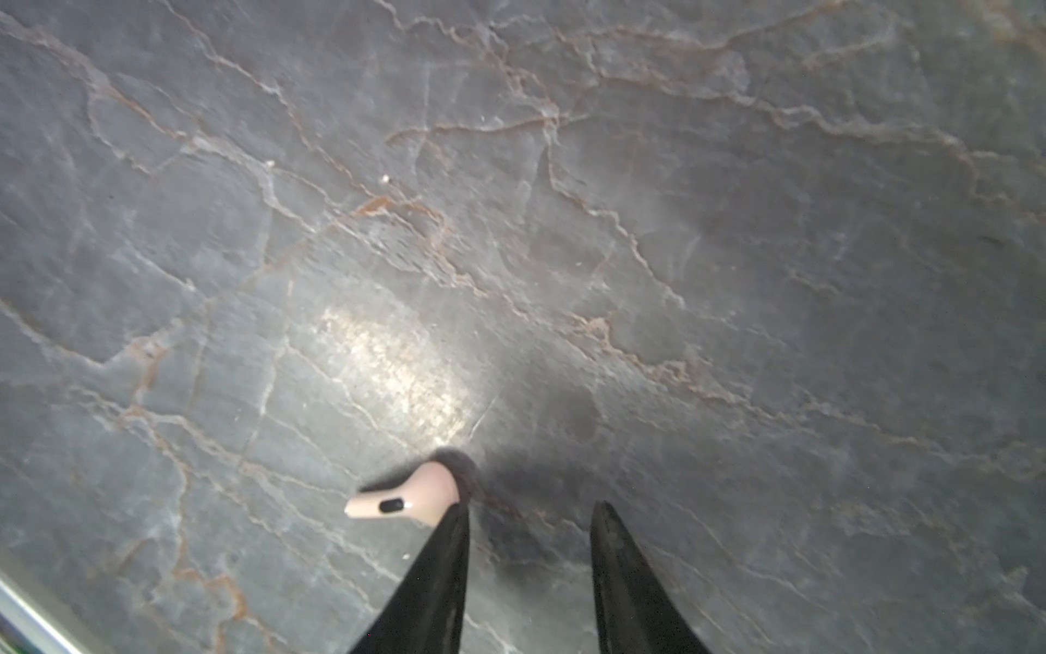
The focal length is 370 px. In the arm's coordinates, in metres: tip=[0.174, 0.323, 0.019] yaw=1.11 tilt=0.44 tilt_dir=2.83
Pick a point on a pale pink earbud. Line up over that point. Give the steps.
Pale pink earbud: at (423, 498)
Where the gripper would land: (530, 509)
Gap right in the picture ≈ -0.029 m
Gap up in the picture ≈ 0.005 m
Picture right, in the arm's axes = (cos(yaw), sin(yaw)) = (cos(1.11), sin(1.11)) = (0.445, 0.896)
Picture up, in the arm's axes = (-sin(yaw), cos(yaw)) = (-0.896, 0.445)
Move = gap right × picture right + gap up × picture up = -0.029 × (0.445, 0.896) + 0.005 × (-0.896, 0.445) = (-0.017, -0.024) m
Target = tip + move = (0.174, 0.323) + (-0.017, -0.024) = (0.157, 0.299) m
Length of the move = √((-0.017)² + (-0.024)²) = 0.029 m
Lined up before the move (within 0.02 m)? 0.029 ≥ 0.02, so no
